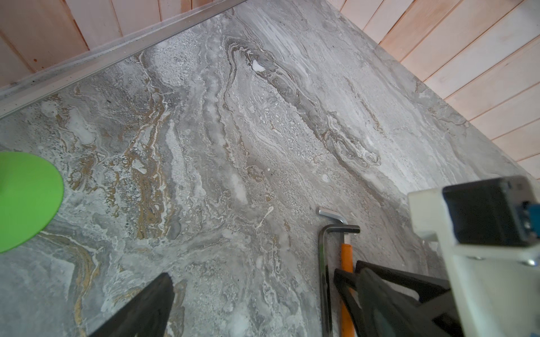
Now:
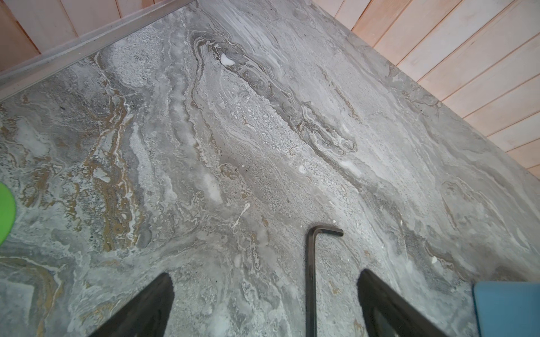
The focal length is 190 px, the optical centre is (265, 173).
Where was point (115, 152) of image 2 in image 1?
[152, 146]
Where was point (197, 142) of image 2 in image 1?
[226, 143]
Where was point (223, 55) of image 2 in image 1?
[254, 61]
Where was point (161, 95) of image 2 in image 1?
[196, 95]
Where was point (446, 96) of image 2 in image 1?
[474, 116]
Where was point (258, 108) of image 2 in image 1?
[285, 115]
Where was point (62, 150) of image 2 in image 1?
[106, 140]
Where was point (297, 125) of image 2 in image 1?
[322, 134]
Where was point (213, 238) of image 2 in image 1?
[237, 237]
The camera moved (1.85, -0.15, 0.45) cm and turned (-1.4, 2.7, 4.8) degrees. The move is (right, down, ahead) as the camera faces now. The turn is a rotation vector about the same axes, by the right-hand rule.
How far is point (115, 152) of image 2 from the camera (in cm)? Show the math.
Same point in image 1: (152, 146)
Lens distortion: small
With the camera's turn undone = (152, 146) rotated by (1.4, -2.7, -4.8) degrees = (137, 151)
Parallax in x = 137 - 115 = 22 px
Pixels from centre = 137 - 265 = -128 px
Depth = (focal length × move right - pixels from centre × move ahead) / parallax = (190 × 1.85 - (-128) × 0.45) / 22 = (351.5 - (-57.6)) / 22 = 409.1 / 22 = 18.6 cm
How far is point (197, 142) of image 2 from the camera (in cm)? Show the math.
Same point in image 1: (226, 143)
Lens distortion: small
With the camera's turn undone = (226, 143) rotated by (1.4, -2.7, -4.8) degrees = (214, 142)
Parallax in x = 214 - 197 = 17 px
Pixels from centre = 214 - 265 = -51 px
Depth = (focal length × move right - pixels from centre × move ahead) / parallax = (190 × 1.85 - (-51) × 0.45) / 17 = (351.5 - (-22.95)) / 17 = 374.45 / 17 = 22.0 cm
